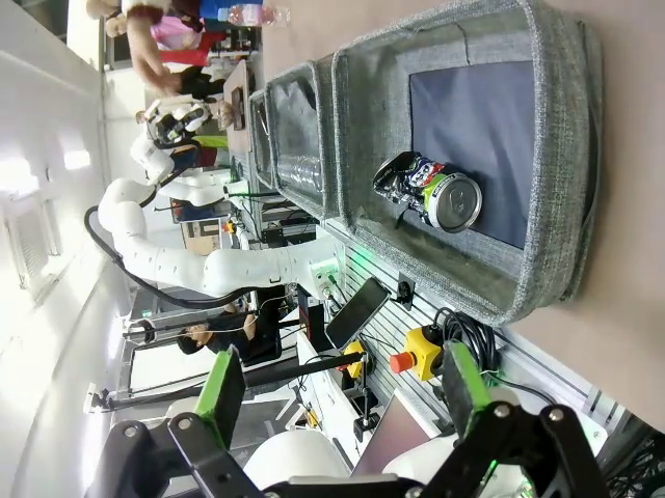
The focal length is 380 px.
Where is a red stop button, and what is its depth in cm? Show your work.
Location: (400, 361)
Opposite edges: (389, 366), (414, 358)
Span in pixels = √((414 − 389)² + (366 − 358)²) = 26 px
True span ≈ 5.0 cm
Distance from the camera = focal length × true span / span in pixels = 380 × 5.0 / 26 = 73.1 cm
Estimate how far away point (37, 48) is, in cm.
239.5
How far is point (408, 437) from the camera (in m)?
0.713
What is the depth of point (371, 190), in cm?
47.4
